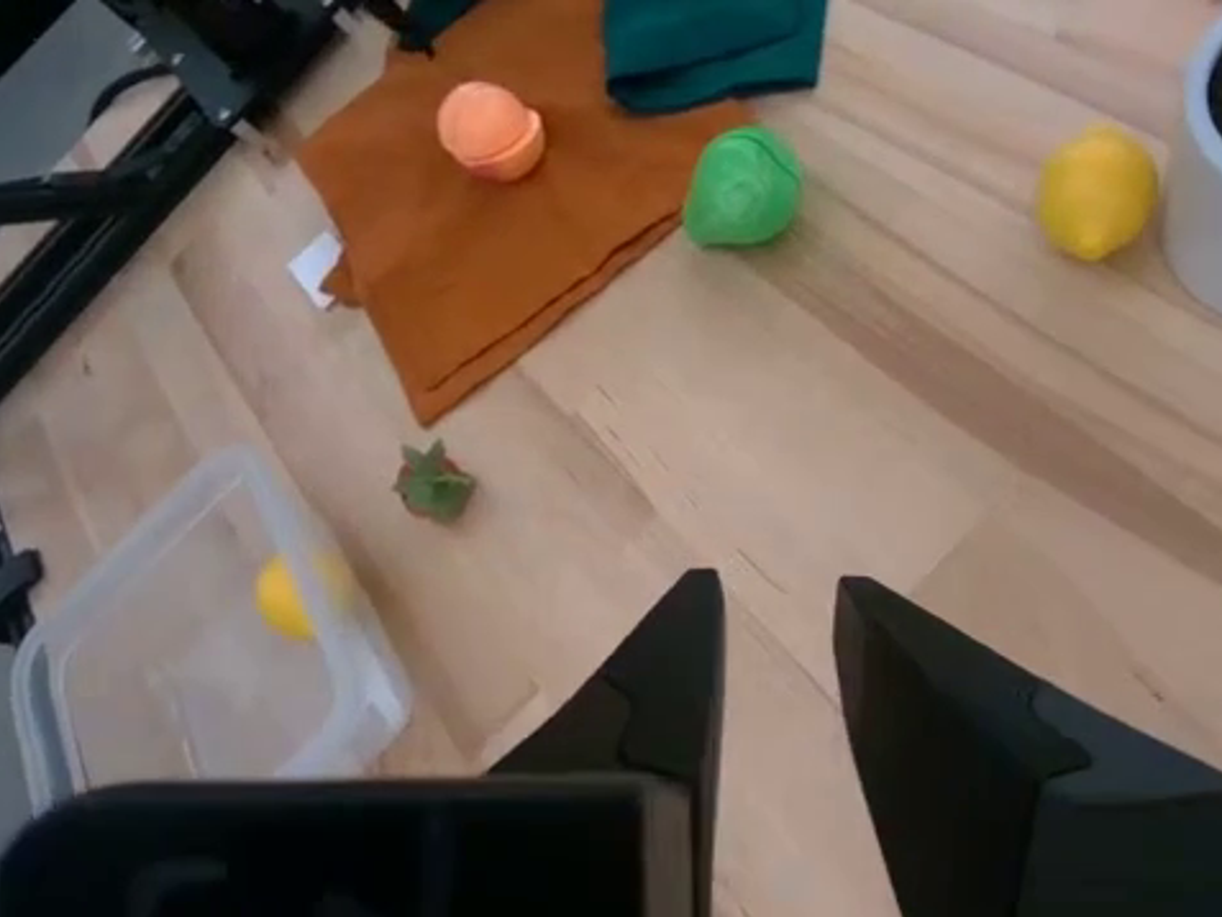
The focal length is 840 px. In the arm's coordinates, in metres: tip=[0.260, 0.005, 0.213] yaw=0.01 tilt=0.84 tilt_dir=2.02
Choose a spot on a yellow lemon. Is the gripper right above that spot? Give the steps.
Yellow lemon: at (1097, 180)
Where the gripper would land: (979, 735)
Error right in the image ≈ 0.071 m
Error up in the image ≈ 0.191 m
Image right, in the arm's axes = (cos(yaw), sin(yaw)) = (cos(0.01), sin(0.01)) = (1.000, 0.010)
Image up, in the arm's axes = (-sin(yaw), cos(yaw)) = (-0.010, 1.000)
Move = error right × image right + error up × image up = 0.071 × (1.000, 0.010) + 0.191 × (-0.010, 1.000) = (0.069, 0.192) m
New position = tip + move = (0.260, 0.005) + (0.069, 0.192) = (0.329, 0.197) m
Length of the move = √(0.069² + 0.192²) = 0.204 m
Lined up (within 0.02 m)? 0.204 ≥ 0.02, so no
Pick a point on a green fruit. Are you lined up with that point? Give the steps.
Green fruit: at (746, 180)
Where the gripper would land: (979, 735)
Error right in the image ≈ -0.063 m
Error up in the image ≈ 0.231 m
Image right, in the arm's axes = (cos(yaw), sin(yaw)) = (cos(0.01), sin(0.01)) = (1.000, 0.010)
Image up, in the arm's axes = (-sin(yaw), cos(yaw)) = (-0.010, 1.000)
Move = error right × image right + error up × image up = -0.063 × (1.000, 0.010) + 0.231 × (-0.010, 1.000) = (-0.065, 0.230) m
New position = tip + move = (0.260, 0.005) + (-0.065, 0.230) = (0.195, 0.235) m
Length of the move = √((-0.065)² + 0.230²) = 0.239 m
Lined up (within 0.02 m)? 0.239 ≥ 0.02, so no
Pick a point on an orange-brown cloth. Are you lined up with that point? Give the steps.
Orange-brown cloth: at (477, 257)
Where the gripper would land: (979, 735)
Error right in the image ≈ -0.231 m
Error up in the image ≈ 0.259 m
Image right, in the arm's axes = (cos(yaw), sin(yaw)) = (cos(0.01), sin(0.01)) = (1.000, 0.010)
Image up, in the arm's axes = (-sin(yaw), cos(yaw)) = (-0.010, 1.000)
Move = error right × image right + error up × image up = -0.231 × (1.000, 0.010) + 0.259 × (-0.010, 1.000) = (-0.234, 0.257) m
New position = tip + move = (0.260, 0.005) + (-0.234, 0.257) = (0.026, 0.262) m
Length of the move = √((-0.234)² + 0.257²) = 0.348 m
Lined up (within 0.02 m)? 0.348 ≥ 0.02, so no
